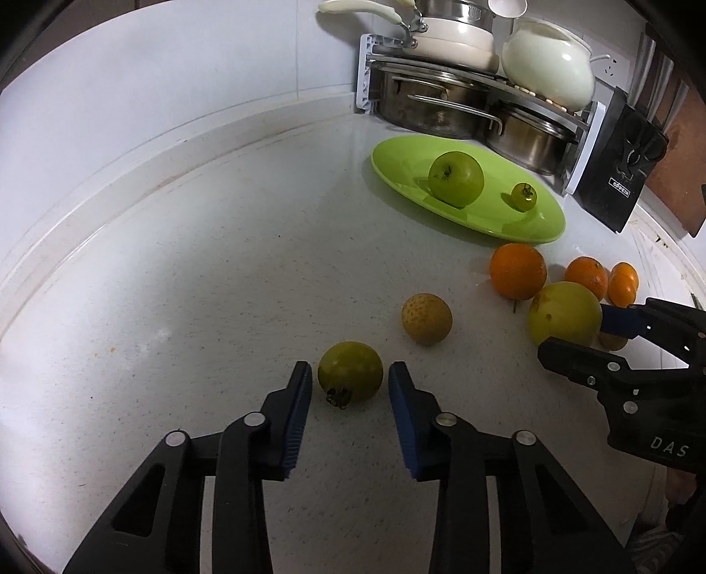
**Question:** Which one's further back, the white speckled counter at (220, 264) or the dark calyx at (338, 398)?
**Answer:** The white speckled counter is further.

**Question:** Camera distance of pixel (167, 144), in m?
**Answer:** Depth: 0.233m.

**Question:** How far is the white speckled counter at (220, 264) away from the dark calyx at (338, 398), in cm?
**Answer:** About 12.8cm apart.

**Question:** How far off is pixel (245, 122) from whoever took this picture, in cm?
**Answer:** Close to 29.1cm.

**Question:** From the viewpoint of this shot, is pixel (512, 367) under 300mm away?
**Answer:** yes

